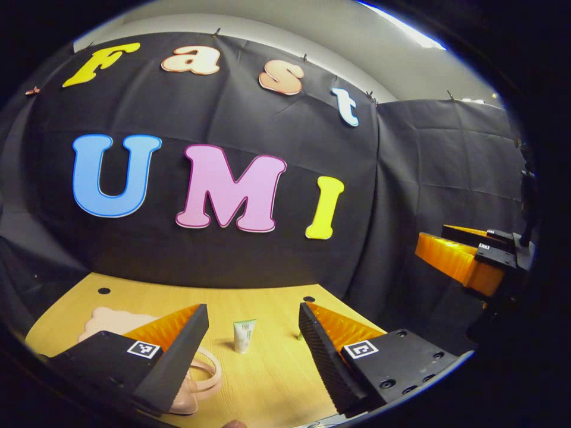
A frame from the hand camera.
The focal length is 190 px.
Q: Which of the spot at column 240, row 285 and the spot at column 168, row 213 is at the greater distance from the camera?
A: the spot at column 240, row 285
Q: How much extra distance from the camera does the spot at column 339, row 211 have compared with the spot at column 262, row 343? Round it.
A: 45 centimeters
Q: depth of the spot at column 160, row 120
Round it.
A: 47 centimeters
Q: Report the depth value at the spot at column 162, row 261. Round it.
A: 56 centimeters
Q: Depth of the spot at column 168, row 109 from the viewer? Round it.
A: 48 centimeters
